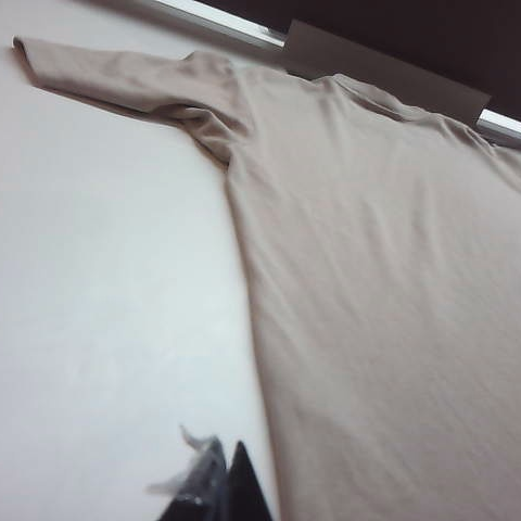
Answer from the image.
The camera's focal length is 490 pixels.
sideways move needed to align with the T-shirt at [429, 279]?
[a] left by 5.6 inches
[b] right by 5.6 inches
b
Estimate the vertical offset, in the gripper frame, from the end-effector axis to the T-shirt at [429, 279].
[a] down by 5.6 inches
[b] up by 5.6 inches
a
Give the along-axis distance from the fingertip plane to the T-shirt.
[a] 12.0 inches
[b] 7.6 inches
a
